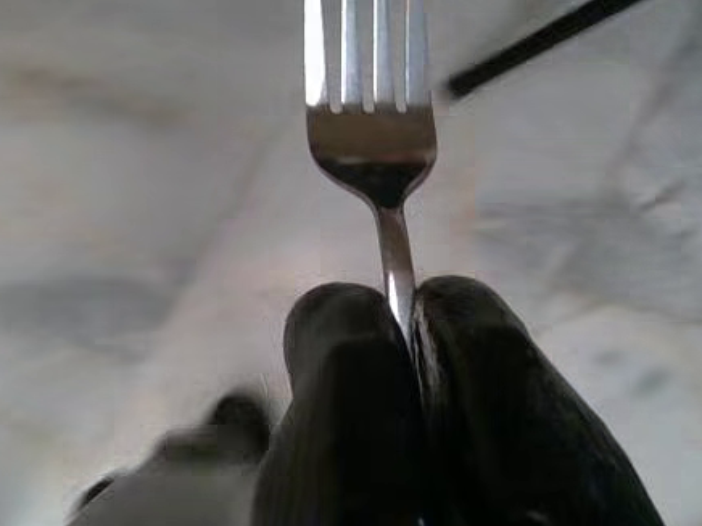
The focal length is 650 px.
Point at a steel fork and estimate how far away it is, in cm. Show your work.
Pixel: (371, 135)
Edge pixels: (308, 130), (434, 124)
Apparent span = sqrt((434 - 308)^2 + (130 - 124)^2) = 126 px
Actual span: about 2.3 cm
Depth = focal length * actual span / apparent span = 650 * 2.3 / 126 = 11.9 cm
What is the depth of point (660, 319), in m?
0.66
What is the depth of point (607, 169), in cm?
67.3
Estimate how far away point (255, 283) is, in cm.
63.9
